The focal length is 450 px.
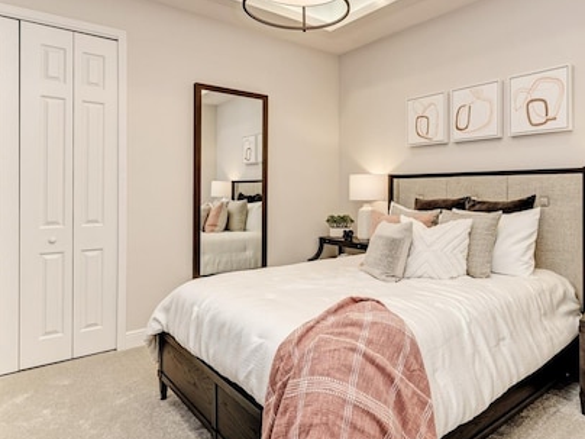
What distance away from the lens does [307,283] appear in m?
2.47

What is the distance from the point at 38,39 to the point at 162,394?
8.06 feet

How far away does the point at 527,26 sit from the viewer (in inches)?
114

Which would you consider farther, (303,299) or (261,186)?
(261,186)

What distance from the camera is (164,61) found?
12.1 ft

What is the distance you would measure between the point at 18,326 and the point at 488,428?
9.81 feet

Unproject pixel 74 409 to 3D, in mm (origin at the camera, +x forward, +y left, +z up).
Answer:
(2726, 1164, -1027)

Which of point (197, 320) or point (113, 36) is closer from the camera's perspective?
point (197, 320)

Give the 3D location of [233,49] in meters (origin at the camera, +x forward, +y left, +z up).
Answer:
(4.02, 0.51, 1.52)

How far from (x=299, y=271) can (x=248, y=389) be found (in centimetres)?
107

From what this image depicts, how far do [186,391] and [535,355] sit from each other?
69.9 inches

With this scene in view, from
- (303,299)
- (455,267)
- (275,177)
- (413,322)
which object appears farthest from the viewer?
(275,177)

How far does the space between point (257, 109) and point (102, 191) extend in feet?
4.89

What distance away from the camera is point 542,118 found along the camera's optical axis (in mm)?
2837

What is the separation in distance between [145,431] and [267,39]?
10.9ft

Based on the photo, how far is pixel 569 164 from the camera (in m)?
2.74

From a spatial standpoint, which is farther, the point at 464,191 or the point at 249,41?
the point at 249,41

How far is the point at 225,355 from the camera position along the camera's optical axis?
198cm

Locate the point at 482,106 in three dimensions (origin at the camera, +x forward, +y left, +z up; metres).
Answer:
(3.21, -1.47, 0.87)

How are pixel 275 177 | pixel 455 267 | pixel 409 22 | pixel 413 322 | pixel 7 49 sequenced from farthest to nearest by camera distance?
1. pixel 275 177
2. pixel 409 22
3. pixel 7 49
4. pixel 455 267
5. pixel 413 322

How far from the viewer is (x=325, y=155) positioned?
15.4 feet

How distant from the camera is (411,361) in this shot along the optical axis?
1.60 metres

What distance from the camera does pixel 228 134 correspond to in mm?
4020
